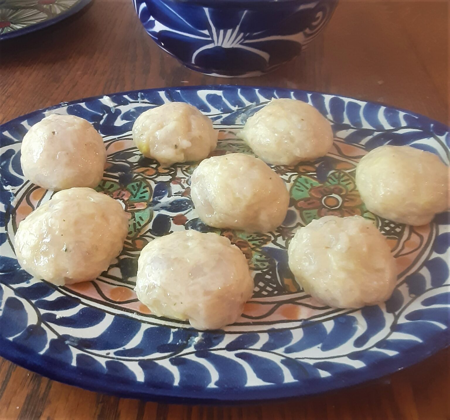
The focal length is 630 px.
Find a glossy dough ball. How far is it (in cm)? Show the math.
Location: (194, 279)
Opposite edges: (138, 265), (251, 292)
Size in the image = √((251 − 138)² + (292 − 265)²) = 116 px
True size ≈ 6.2 cm
Distance from the camera = focal length × true size / size in the image = 630 × 6.2 / 116 = 33.7 cm
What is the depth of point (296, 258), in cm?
35.5
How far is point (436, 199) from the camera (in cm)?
37.5
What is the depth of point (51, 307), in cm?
34.0
